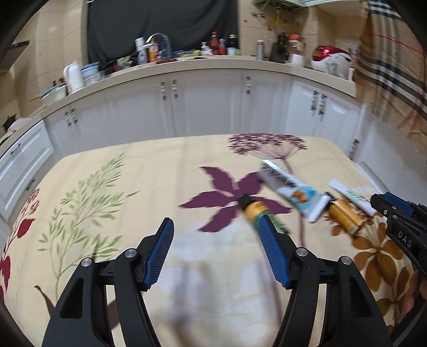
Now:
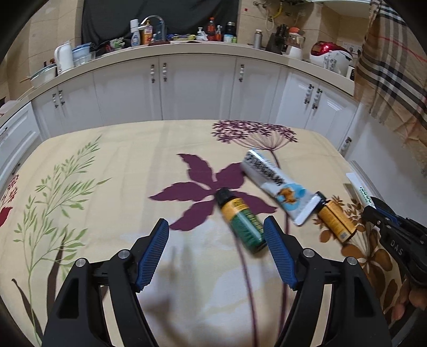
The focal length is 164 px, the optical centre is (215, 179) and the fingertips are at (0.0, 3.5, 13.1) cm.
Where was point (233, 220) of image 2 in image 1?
[256, 220]
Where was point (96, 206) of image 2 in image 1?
[128, 216]
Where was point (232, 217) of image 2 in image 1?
[254, 217]
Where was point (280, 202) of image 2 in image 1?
[294, 203]
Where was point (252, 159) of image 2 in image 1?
[266, 168]
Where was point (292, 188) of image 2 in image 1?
[303, 190]
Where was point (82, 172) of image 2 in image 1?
[110, 185]
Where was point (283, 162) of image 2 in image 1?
[295, 168]
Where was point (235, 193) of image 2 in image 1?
[255, 198]
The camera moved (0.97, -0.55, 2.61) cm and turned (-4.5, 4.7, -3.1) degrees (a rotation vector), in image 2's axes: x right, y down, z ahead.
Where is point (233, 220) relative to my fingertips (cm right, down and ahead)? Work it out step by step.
Match in image 1: (256, 220)
Lens distortion: small
Without the rotation = (256, 220) rotated by (4.5, -4.7, 3.1) degrees = (240, 208)
Shift in y = 208 - 220 = -12 px
Pixels from centre = 208 - 179 = 29 px
Depth = (focal length * move down - pixels from centre * move ahead) / shift = (164 * (-0.55) - 29 * 2.61) / (-12) = (-90.2 - 75.69) / (-12) = -165.89 / (-12) = 13.8 cm
Right of the camera ≈ 1.6 cm
Down from the camera ≈ 3.6 cm
Offset = (right, down, depth) - fingertips = (1.6, 3.6, 13.8) - (0.0, 3.5, 13.1) = (1.6, 0.1, 0.7) cm
Between the fingers? maybe
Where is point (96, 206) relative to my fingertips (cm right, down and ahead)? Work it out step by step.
Match in image 1: (128, 216)
Lens distortion: too large to triangulate
Depth by eye ≈ 15.2 cm
Right of the camera ≈ -14.0 cm
Down from the camera ≈ 3.2 cm
Offset = (right, down, depth) - fingertips = (-14.0, 3.2, 15.2) - (0.0, 3.5, 13.1) = (-14.0, -0.3, 2.1) cm
Between the fingers? no
